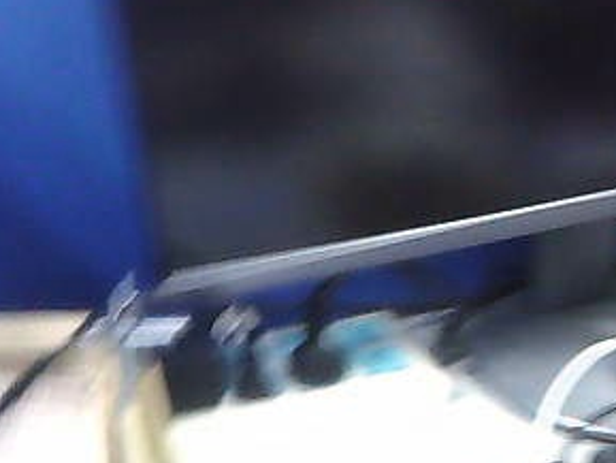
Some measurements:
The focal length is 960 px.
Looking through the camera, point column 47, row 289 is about 63.6cm away.
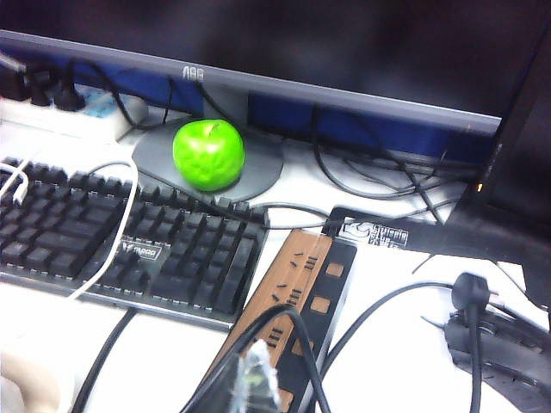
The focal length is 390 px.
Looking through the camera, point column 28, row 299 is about 34.3cm away.
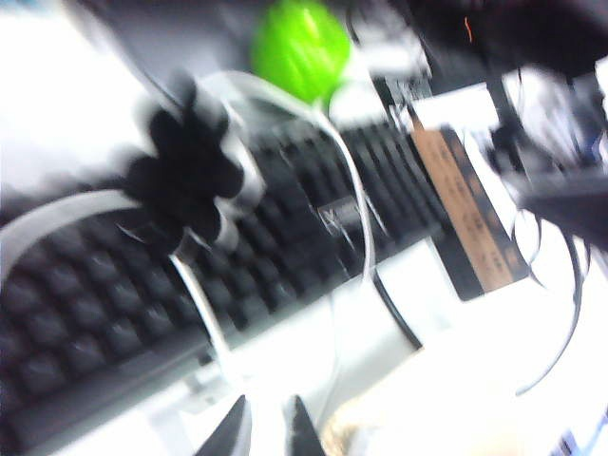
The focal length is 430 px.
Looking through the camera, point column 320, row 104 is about 41.7cm away.
